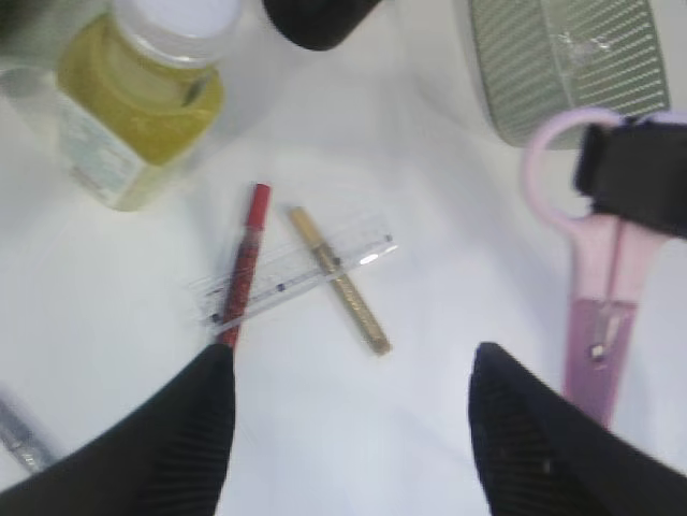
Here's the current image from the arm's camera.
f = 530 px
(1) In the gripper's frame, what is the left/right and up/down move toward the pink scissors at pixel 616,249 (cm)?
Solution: right 12.5 cm, then down 2.1 cm
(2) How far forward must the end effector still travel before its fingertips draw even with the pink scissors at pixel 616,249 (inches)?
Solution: roughly 5.2 in
